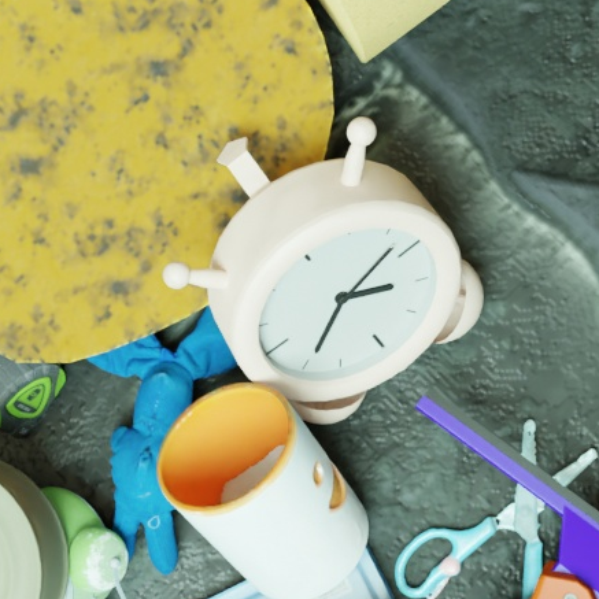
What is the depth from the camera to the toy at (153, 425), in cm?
75.4
